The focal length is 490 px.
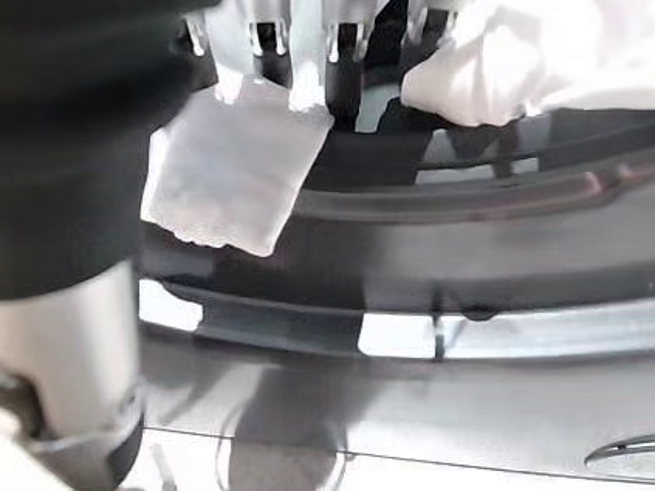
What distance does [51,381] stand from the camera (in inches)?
2.74

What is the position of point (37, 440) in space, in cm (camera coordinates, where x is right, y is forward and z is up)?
(-4.4, 7.3, -3.0)

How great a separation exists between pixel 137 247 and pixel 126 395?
0.088ft

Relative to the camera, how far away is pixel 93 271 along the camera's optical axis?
0.06m

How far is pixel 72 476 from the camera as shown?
0.08 m

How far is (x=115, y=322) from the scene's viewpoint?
0.235 ft

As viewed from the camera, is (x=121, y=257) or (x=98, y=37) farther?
(x=121, y=257)

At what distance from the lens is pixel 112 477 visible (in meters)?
0.09

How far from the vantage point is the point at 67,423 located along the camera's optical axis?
7.4 cm

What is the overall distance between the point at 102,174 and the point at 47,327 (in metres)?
0.02

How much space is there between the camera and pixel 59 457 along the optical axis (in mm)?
77

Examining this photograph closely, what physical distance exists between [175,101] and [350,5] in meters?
0.09

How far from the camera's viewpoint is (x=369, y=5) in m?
0.13

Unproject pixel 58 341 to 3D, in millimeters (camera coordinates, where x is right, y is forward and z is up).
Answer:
(-38, 66, -13)

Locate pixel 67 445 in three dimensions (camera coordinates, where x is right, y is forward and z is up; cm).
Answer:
(-4.1, 7.6, -3.1)

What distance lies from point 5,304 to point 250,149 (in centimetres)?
10.2

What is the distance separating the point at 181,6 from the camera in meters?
0.05

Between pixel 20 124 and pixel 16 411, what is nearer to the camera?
pixel 20 124

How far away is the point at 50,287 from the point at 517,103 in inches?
5.30
